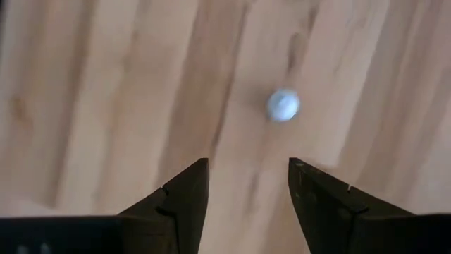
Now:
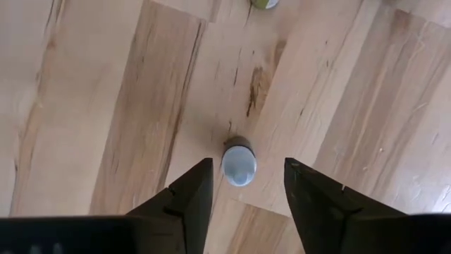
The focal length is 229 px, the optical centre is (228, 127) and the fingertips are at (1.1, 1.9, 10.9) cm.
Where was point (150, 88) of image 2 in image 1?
[207, 59]
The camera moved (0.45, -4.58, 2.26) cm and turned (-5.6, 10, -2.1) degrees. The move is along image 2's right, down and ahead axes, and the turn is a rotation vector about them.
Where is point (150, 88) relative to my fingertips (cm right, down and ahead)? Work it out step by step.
In image 1: (207, 59)
Lens distortion: small
With the camera's turn undone = (207, 59) rotated by (5.6, -10, 2.1) degrees = (167, 30)
Shift in y = 30 - 88 = -58 px
Pixels from centre = 30 - 127 = -97 px
Depth = (focal length * move down - pixels from centre * move ahead) / shift = (229 * (-4.58) - (-97) * 2.26) / (-58) = (-1048.82 - (-219.22)) / (-58) = -829.6 / (-58) = 14.3 cm
Right of the camera = (x - centre x) * depth / focal length = (150 - 228) * 14.3 / 229 = -4.9 cm
Down from the camera = (y - centre y) * depth / focal length = (88 - 127) * 14.3 / 229 = -2.4 cm
Offset = (right, down, depth) - fingertips = (-4.9, -2.4, 14.3) - (1.1, 1.9, 10.9) = (-6.0, -4.3, 3.4) cm
Would the fingertips close on that exact spot? no
